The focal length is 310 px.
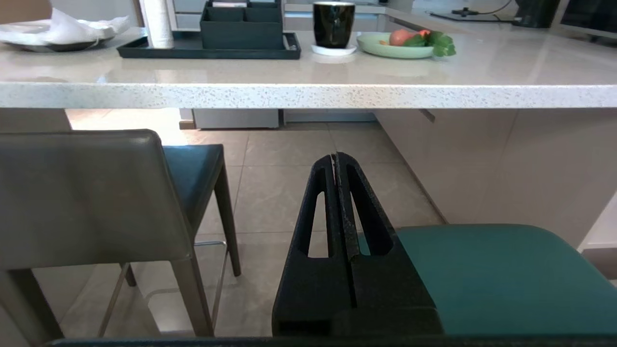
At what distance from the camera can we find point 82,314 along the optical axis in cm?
106.3

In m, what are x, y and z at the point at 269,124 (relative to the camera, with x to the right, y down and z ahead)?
(-0.321, -0.382, 2.371)

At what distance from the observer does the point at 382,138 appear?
2.281m

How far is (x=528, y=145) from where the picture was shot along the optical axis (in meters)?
0.911

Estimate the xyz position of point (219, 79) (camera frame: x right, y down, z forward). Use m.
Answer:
(-0.147, -0.152, 0.497)

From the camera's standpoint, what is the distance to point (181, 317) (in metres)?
1.071

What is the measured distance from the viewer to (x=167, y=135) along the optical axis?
7.397 feet

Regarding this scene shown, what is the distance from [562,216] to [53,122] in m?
1.552

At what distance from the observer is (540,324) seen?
0.411 meters

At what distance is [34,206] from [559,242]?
0.891 m

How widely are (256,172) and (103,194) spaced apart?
136.8cm

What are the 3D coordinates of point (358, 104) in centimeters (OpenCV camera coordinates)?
(7.8, -11.7, 51.7)

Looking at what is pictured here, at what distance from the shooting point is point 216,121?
2.333 meters

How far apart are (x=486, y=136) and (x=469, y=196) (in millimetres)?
247

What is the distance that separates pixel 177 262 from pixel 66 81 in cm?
35.7

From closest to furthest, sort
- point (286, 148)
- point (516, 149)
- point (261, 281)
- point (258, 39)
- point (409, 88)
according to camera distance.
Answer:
point (409, 88) < point (258, 39) < point (516, 149) < point (261, 281) < point (286, 148)

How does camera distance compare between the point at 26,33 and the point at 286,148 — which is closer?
the point at 26,33

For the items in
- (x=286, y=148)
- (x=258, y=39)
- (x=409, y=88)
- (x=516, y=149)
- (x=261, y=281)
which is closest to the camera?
(x=409, y=88)

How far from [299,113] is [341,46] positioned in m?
1.773

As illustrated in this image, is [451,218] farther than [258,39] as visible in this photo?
Yes

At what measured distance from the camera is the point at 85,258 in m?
0.562

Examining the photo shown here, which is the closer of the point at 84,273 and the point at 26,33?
the point at 26,33

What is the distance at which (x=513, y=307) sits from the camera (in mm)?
430
